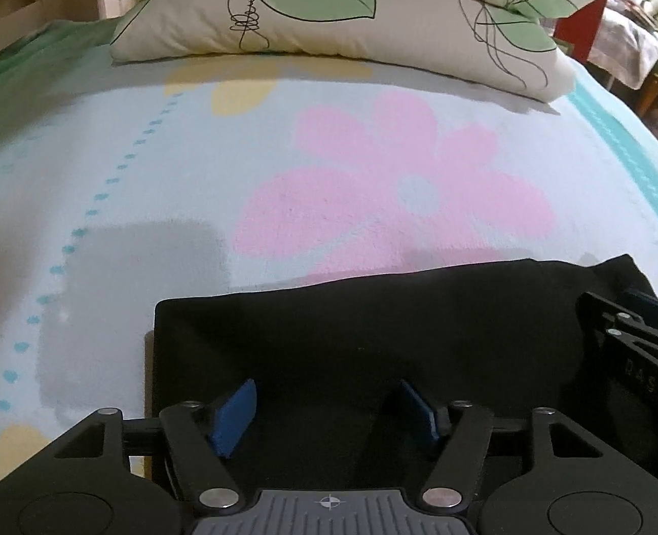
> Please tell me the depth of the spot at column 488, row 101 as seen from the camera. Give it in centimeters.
The z-distance from the camera to the spot at column 488, row 101 is 38.8 centimetres.
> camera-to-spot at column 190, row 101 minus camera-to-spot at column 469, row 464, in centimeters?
Compared with the spot at column 469, row 464, the spot at column 190, row 101 is farther from the lens by 25.6 centimetres.
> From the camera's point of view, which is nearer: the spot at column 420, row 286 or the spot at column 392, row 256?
Of the spot at column 420, row 286 and the spot at column 392, row 256, the camera is closer to the spot at column 420, row 286.
